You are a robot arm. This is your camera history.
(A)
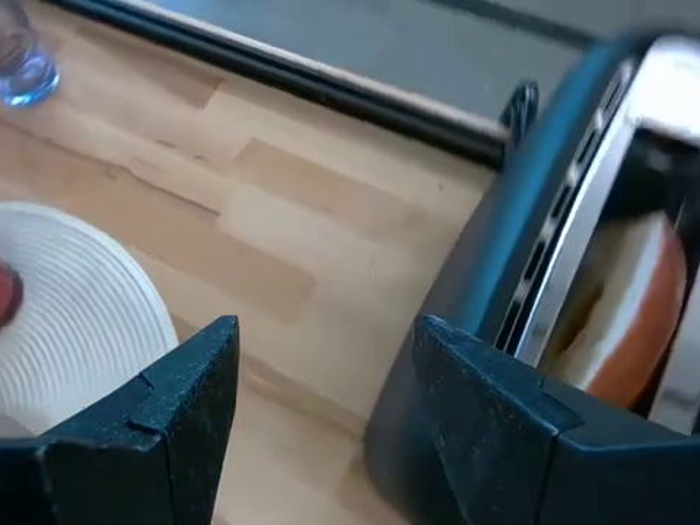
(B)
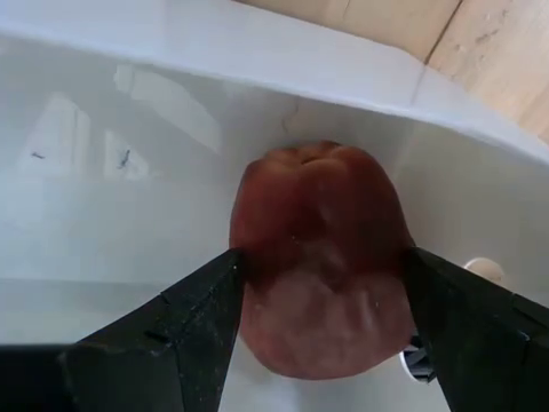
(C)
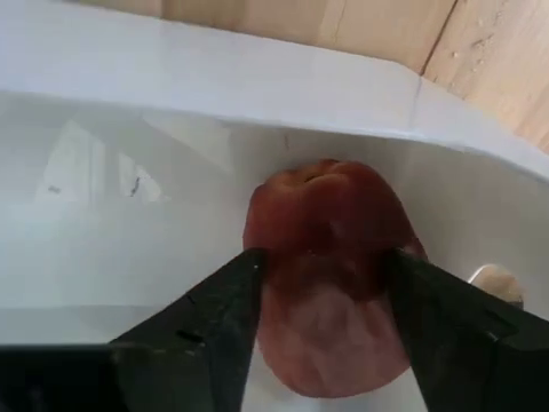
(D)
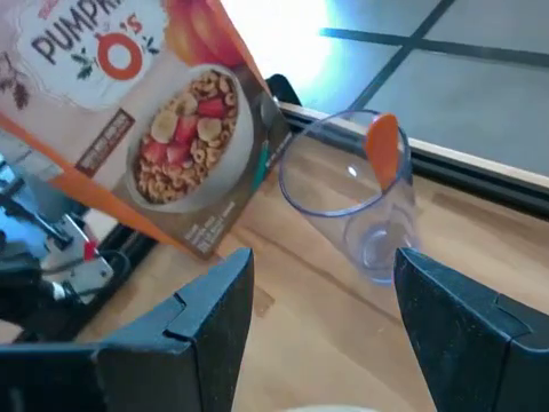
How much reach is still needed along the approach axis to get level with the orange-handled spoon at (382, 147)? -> 81 millimetres
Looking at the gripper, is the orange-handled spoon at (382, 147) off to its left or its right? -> right
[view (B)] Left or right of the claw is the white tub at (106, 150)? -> left
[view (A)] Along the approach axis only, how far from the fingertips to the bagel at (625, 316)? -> 40 millimetres
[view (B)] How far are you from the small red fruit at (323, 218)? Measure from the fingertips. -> 17 millimetres
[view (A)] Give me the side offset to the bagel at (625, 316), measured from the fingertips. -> 97 millimetres right
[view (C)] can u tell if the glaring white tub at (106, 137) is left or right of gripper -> left
